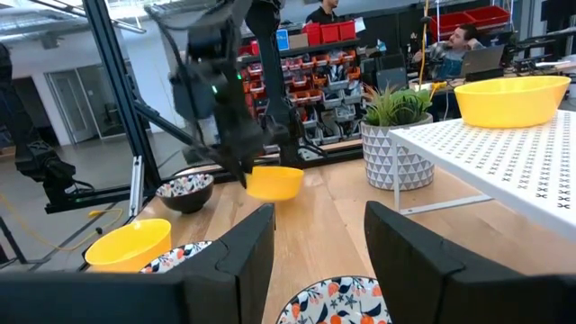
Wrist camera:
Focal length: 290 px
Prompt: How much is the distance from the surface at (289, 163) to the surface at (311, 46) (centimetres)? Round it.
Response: About 198 cm.

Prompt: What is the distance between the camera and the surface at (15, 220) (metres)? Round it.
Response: About 2.81 m.

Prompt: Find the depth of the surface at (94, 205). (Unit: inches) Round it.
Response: About 29 in from the camera.

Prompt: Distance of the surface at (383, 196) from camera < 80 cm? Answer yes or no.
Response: Yes

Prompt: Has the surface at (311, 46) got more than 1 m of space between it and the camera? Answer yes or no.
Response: Yes

